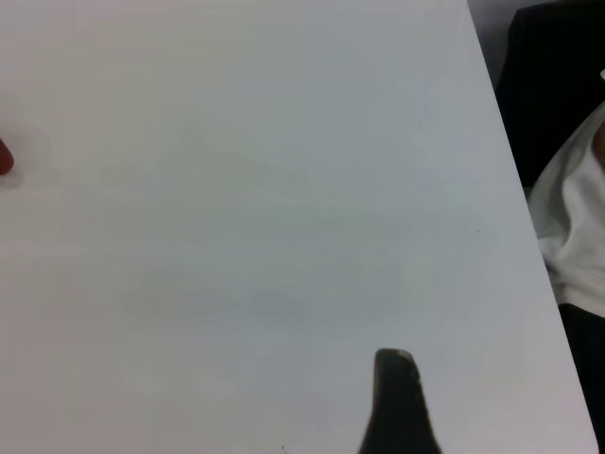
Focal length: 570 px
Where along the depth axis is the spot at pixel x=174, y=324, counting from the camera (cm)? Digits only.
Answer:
47.9
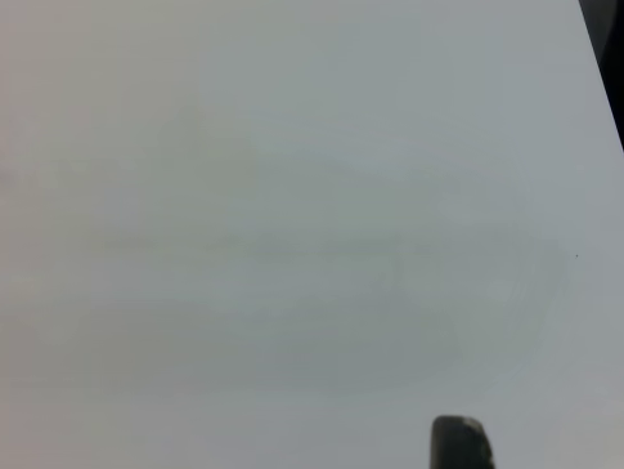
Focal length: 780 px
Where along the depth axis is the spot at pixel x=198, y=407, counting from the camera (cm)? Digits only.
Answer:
47.2
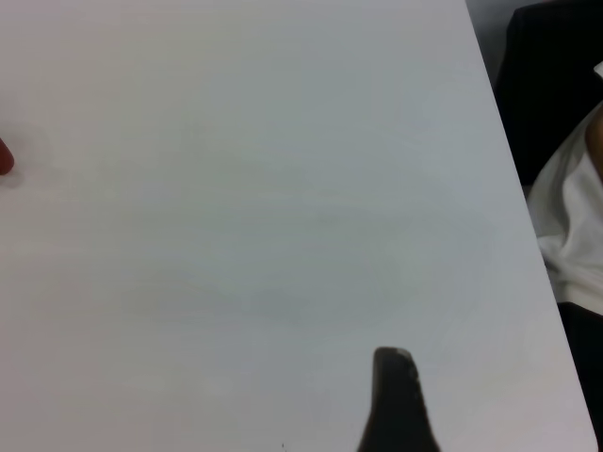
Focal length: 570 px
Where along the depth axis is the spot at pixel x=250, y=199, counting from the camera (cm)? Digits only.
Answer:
54.6
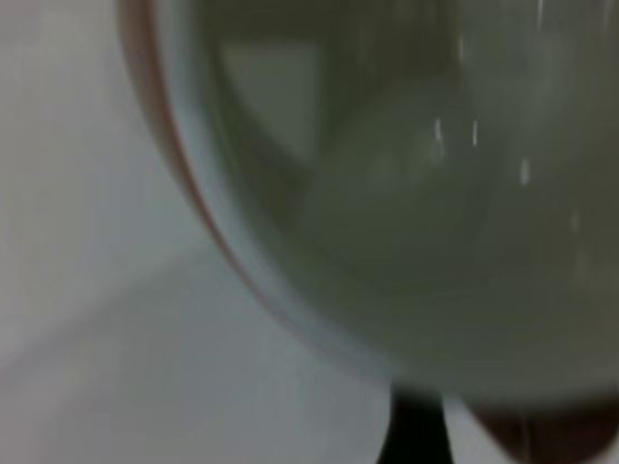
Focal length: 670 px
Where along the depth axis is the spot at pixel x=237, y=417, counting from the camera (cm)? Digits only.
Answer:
18.4
